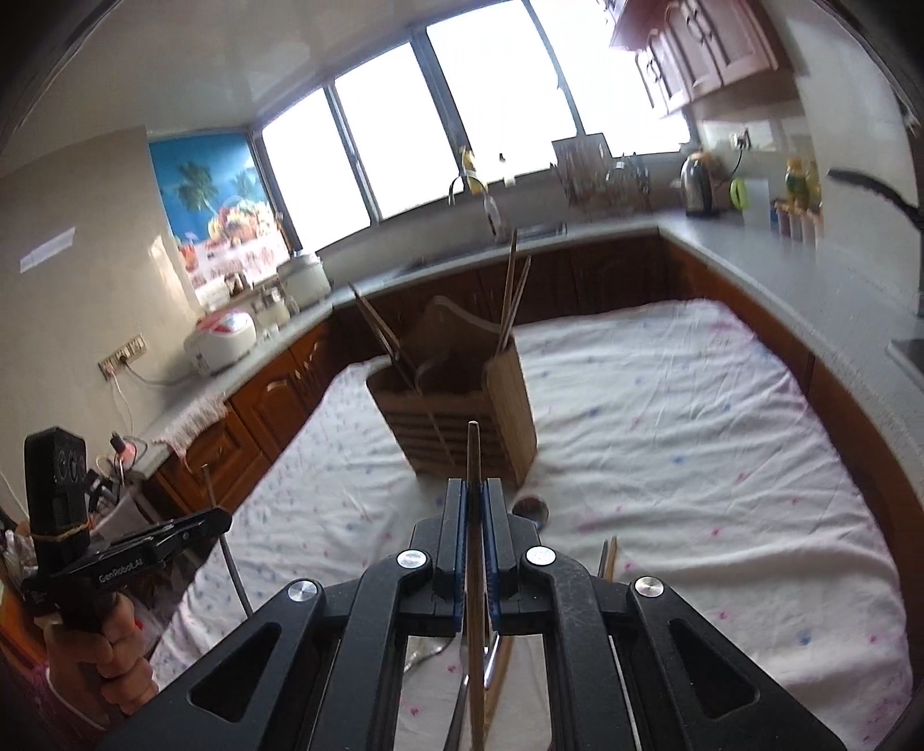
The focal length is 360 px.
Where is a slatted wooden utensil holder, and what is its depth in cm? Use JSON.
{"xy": [463, 382], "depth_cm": 35.8}
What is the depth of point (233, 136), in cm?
151.3
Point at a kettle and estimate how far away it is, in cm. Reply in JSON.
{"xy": [694, 175], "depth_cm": 91.5}
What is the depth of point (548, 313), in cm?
135.4
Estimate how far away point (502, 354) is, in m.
0.318
